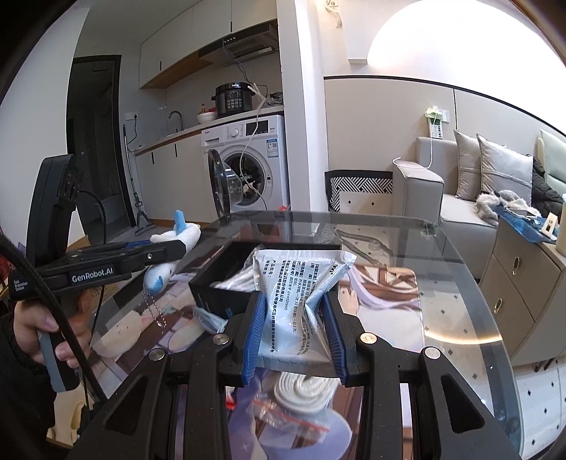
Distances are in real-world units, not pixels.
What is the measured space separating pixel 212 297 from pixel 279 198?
1.12 meters

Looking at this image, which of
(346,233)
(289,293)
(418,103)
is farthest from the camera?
(418,103)

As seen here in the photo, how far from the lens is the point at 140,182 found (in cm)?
189.4

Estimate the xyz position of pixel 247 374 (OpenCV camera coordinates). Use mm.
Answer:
(-17, 48, 69)

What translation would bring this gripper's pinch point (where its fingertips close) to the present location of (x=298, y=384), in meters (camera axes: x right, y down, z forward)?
(0.003, 0.092, 0.043)

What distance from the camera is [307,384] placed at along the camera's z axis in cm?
17.3

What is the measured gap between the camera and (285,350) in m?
0.11

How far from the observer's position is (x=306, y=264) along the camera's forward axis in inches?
5.44

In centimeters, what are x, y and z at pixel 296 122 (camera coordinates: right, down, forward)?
(2.0, -69.3, 109.0)

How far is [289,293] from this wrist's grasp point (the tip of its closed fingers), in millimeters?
9

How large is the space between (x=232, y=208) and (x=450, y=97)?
186.4 centimetres

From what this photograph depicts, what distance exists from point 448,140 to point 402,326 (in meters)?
1.60

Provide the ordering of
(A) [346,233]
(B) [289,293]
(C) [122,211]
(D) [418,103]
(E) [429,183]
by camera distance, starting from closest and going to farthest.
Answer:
(B) [289,293] → (A) [346,233] → (E) [429,183] → (D) [418,103] → (C) [122,211]

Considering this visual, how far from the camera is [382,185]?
61.20 inches

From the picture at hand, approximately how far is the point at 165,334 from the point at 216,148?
4.337 feet

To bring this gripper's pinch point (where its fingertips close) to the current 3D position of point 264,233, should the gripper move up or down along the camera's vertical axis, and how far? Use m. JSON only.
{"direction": "up", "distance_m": 0.068}

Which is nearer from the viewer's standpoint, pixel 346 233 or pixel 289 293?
pixel 289 293

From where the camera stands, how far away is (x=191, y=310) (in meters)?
0.30

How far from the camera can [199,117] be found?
132.4 centimetres

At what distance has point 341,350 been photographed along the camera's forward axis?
0.07 metres

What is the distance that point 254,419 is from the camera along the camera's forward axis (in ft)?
0.51

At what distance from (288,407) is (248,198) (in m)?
1.33

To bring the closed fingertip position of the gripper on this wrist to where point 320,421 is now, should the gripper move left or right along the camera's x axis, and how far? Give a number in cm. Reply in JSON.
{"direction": "right", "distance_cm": 2.4}

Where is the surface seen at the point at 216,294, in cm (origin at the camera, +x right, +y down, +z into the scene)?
(-8.7, 5.6, 23.2)

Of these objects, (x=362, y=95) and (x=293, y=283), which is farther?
(x=362, y=95)

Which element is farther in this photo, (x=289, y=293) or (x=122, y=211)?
(x=122, y=211)

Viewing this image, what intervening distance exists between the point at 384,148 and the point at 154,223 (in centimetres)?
240.9
